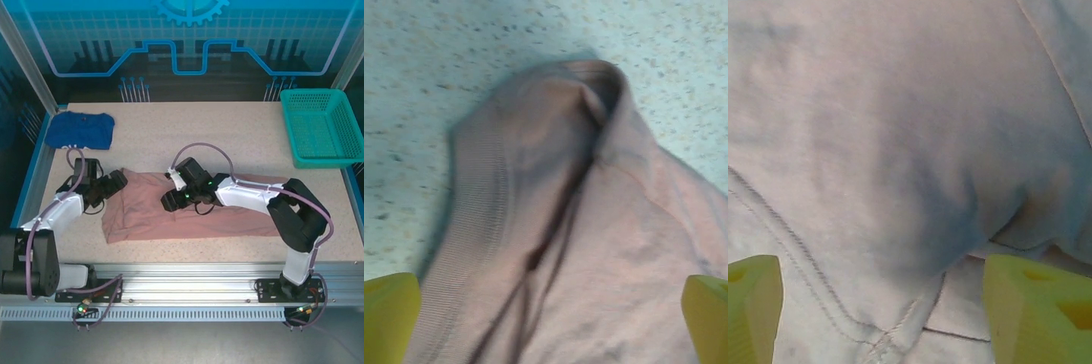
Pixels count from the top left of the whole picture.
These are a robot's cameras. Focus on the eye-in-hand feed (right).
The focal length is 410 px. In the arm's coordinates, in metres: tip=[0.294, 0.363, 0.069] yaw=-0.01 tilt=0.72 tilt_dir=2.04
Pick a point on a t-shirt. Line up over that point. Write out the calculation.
T-shirt: at (884, 77)
Going straight down, the gripper lands at: (936, 247)
Offset right in the picture ≈ -0.018 m
Offset up in the picture ≈ 0.062 m
Picture right, in the arm's axes = (cos(yaw), sin(yaw)) = (cos(-0.01), sin(-0.01)) = (1.000, -0.010)
Picture up, in the arm's axes = (-sin(yaw), cos(yaw)) = (0.010, 1.000)
Move = offset right × picture right + offset up × picture up = -0.018 × (1.000, -0.010) + 0.062 × (0.010, 1.000) = (-0.017, 0.062) m
Target = tip + move = (0.294, 0.363) + (-0.017, 0.062) = (0.277, 0.425) m
Length of the move = √((-0.017)² + 0.062²) = 0.064 m
Lined up before moving (within 0.02 m)? 0.064 ≥ 0.02, so no
